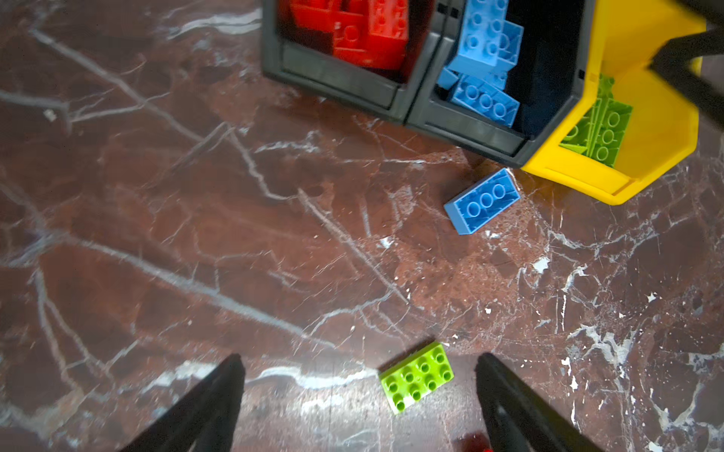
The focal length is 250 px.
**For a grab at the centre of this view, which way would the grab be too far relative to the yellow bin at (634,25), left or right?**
left

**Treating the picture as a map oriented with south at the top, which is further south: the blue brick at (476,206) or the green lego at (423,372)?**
the blue brick

